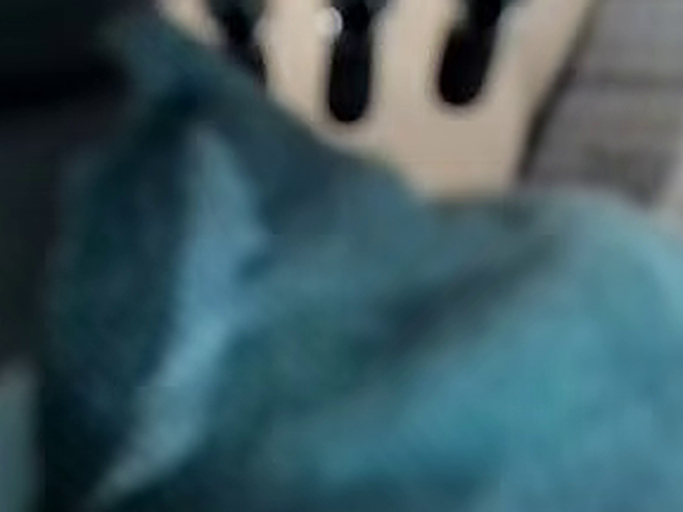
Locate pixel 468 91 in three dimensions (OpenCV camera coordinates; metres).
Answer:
(0.027, -0.035, 0.159)

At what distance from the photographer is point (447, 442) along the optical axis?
98 millimetres

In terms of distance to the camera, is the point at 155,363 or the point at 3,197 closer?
the point at 3,197

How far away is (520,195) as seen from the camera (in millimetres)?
131

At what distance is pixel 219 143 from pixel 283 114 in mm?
15

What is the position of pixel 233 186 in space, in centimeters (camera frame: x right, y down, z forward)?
(-1.6, -1.0, 10.8)

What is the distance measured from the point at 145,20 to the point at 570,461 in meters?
0.09

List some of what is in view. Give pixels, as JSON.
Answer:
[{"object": "cushion", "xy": [586, 432]}]

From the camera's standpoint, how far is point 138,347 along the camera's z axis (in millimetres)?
98

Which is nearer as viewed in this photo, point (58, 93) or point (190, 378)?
point (58, 93)

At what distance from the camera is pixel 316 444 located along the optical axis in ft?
0.32

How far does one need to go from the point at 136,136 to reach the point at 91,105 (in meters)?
0.05

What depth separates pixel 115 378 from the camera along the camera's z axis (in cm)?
9.6

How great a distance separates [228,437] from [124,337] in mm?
19

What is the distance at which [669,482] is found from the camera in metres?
0.10

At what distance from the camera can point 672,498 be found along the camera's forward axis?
102mm

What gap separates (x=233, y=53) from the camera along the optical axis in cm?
14.9
